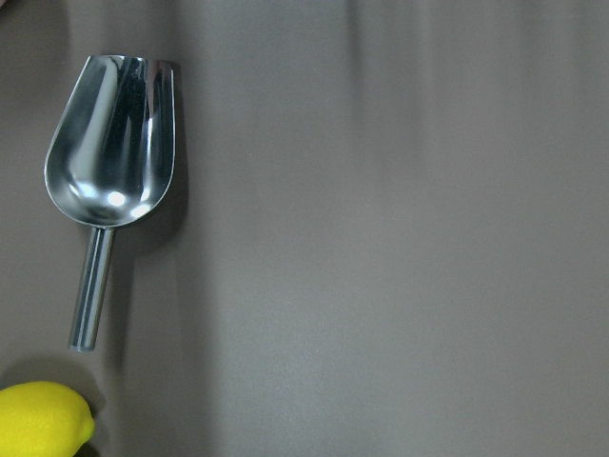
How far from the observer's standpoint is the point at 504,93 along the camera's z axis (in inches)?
14.77

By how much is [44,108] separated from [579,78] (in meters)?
0.457

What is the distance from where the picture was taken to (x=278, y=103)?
0.374 meters

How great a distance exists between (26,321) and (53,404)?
0.087m

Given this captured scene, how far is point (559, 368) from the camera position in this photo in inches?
15.38

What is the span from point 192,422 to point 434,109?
344 millimetres

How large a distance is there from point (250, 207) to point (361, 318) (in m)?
0.137

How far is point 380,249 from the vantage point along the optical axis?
1.254 feet

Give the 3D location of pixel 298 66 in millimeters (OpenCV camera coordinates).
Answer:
(-6, -136, 372)

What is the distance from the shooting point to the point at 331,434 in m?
0.390

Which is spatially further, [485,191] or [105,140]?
[485,191]

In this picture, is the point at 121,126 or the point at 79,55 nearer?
the point at 121,126

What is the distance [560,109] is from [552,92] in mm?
16

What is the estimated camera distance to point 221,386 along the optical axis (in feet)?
1.269

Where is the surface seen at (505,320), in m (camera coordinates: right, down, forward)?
(0.176, 0.082, 0.387)

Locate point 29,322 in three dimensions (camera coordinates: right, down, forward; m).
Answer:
(-0.240, 0.083, 0.382)

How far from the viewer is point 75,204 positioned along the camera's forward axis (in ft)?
1.080

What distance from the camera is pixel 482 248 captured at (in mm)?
383

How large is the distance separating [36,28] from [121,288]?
231mm

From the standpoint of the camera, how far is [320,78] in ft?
1.223

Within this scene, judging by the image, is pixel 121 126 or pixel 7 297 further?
pixel 7 297
